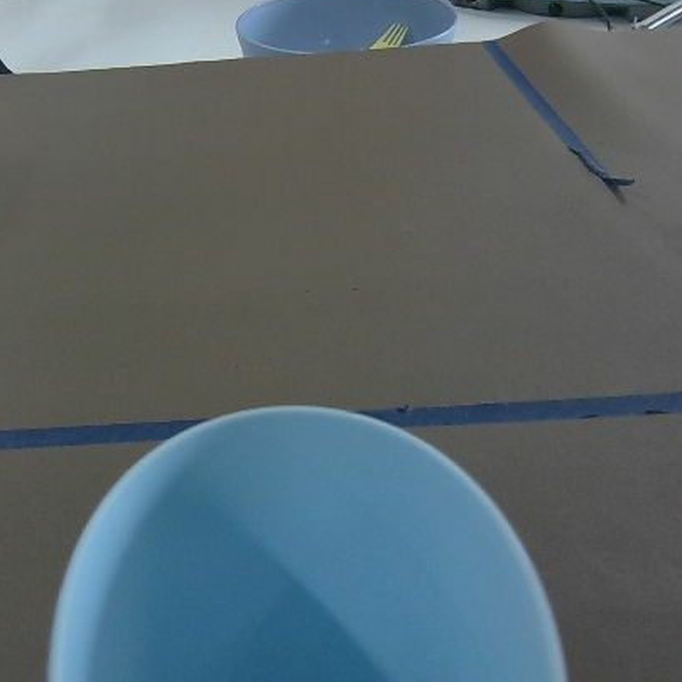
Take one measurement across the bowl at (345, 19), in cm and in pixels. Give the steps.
Physical span: about 19.6 cm
Edge pixels: (236, 27), (455, 12)
Apparent span = sqrt((455 - 236)^2 + (27 - 12)^2) = 220 px
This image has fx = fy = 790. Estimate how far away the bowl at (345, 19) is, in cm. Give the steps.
Distance from the camera = focal length * physical span / apparent span = 790 * 19.6 / 220 = 70.4 cm
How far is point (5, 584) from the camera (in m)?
0.243
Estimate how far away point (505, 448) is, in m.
0.272
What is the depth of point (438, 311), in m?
0.338
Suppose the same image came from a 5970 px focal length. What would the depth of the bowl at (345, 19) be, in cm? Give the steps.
Distance from the camera = focal length * physical span / apparent span = 5970 * 19.6 / 220 = 531.9 cm
